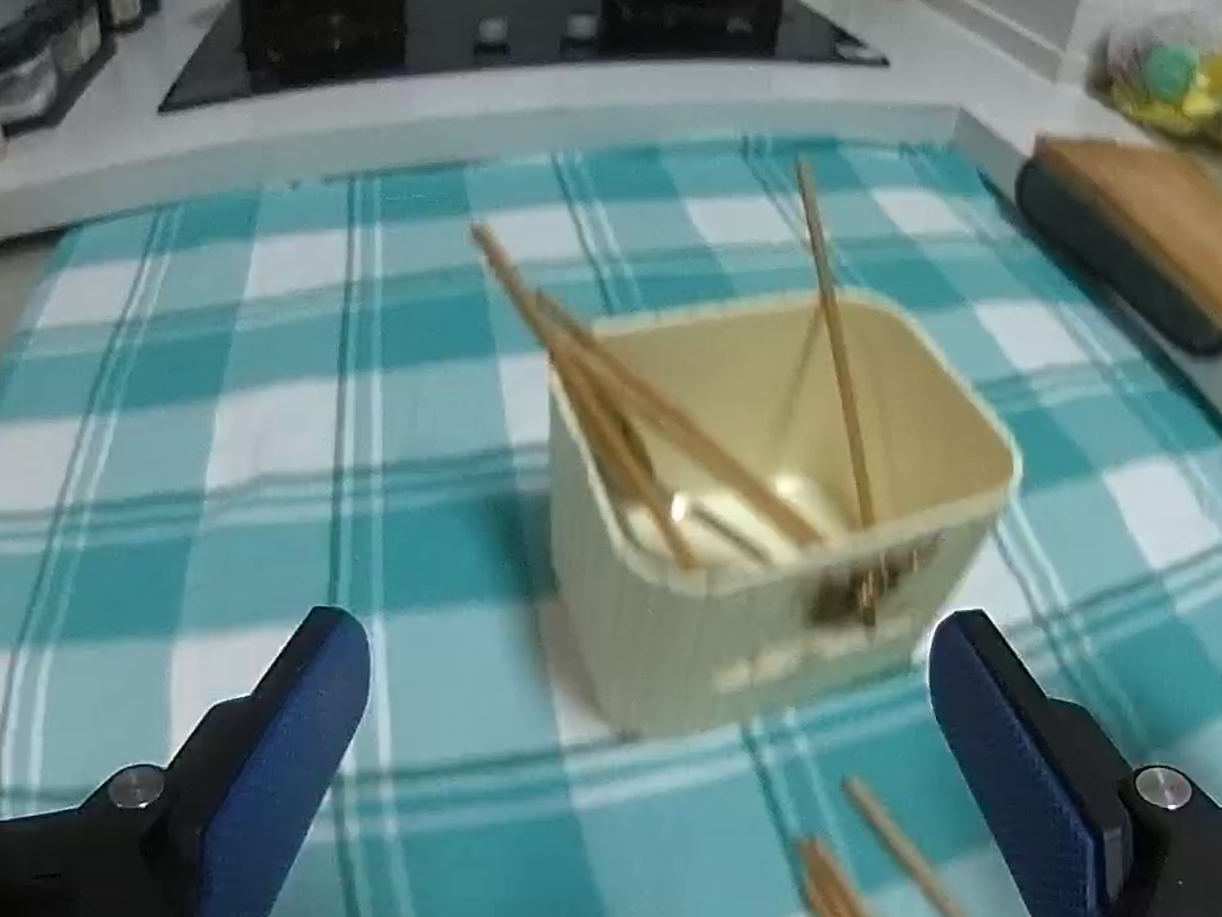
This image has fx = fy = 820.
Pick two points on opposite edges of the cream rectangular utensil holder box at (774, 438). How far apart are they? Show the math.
Actual span ~ 16.9 cm
Edge pixels: (754, 300), (813, 694)
Span in the image = sqrt((813 - 754)**2 + (694 - 300)**2) = 398 px
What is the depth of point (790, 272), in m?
0.583
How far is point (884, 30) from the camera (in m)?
0.919
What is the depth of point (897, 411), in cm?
35.6
